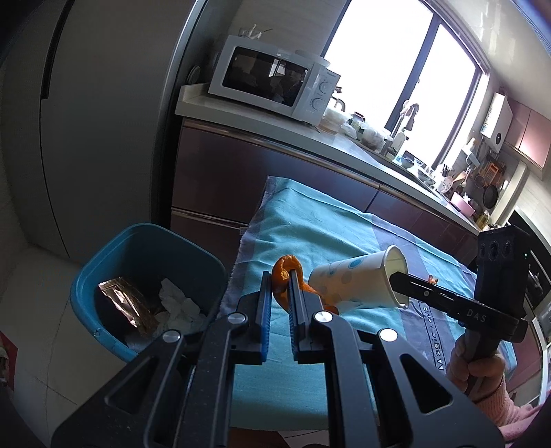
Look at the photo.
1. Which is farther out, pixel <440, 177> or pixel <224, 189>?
Looks like pixel <440, 177>.
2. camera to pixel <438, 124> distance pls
125.4 centimeters from the camera.
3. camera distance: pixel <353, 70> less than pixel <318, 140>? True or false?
false
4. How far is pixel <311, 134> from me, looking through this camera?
68.0 centimeters from the camera.
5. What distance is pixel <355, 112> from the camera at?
About 110.3 centimeters.
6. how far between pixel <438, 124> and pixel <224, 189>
The distance is about 178.7 centimeters.
